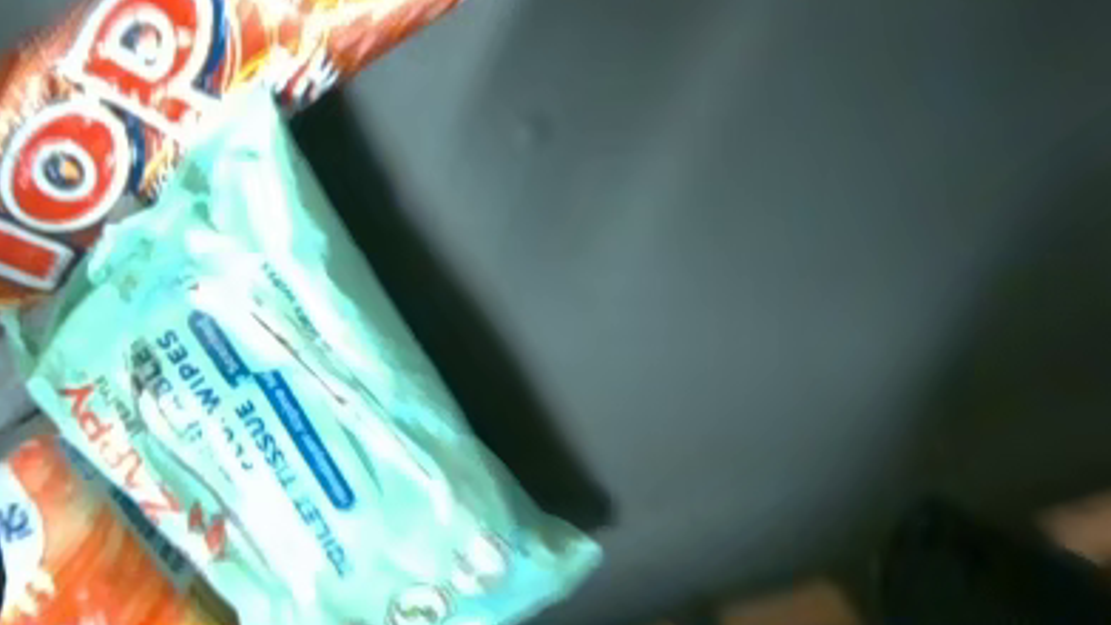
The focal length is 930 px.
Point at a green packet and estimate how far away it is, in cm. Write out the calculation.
Pixel: (237, 379)
Endpoints: (157, 523), (410, 339)
Apparent span = sqrt((410 - 157)**2 + (523 - 339)**2) = 313 px
Actual span ~ 6.3 cm
Depth = focal length * actual span / apparent span = 930 * 6.3 / 313 = 18.7 cm
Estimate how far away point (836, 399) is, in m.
0.208
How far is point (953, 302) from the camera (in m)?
0.202
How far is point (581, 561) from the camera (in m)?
0.194
